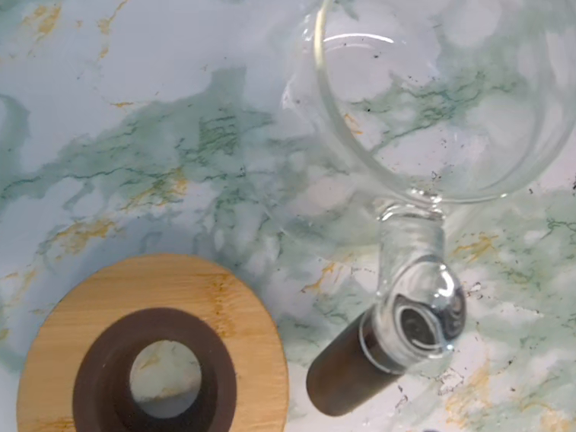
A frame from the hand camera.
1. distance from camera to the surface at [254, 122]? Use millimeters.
237 mm
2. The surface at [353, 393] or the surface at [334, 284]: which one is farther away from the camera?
the surface at [334, 284]
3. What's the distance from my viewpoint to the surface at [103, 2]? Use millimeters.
231 mm
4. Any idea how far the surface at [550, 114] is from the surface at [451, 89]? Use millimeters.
53 mm
